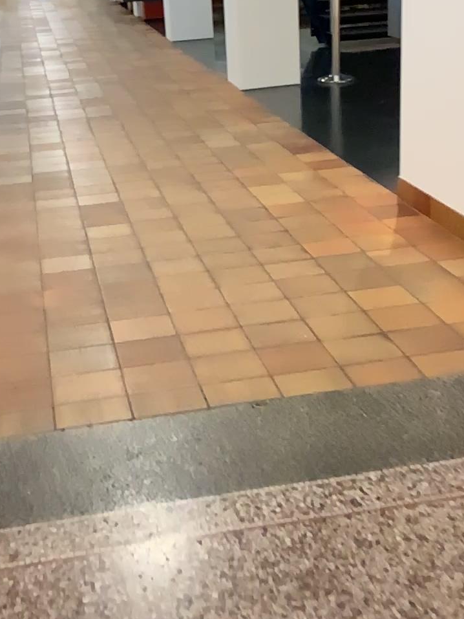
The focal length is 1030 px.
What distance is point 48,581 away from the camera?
253 cm

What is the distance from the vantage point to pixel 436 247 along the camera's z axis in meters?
4.78

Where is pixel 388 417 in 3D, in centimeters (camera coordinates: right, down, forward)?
(49, 34, 327)

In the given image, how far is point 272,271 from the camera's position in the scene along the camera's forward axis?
4.60 metres

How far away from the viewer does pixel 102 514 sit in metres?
2.81

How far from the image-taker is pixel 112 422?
332cm

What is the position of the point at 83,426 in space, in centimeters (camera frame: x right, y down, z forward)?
(-47, 37, 329)

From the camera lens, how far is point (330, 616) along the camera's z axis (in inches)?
92.9

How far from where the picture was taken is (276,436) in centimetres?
318

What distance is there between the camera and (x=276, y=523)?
2732mm

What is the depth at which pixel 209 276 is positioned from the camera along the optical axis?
4.58m

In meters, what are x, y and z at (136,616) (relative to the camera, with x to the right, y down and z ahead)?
(-0.22, 0.70, 2.39)
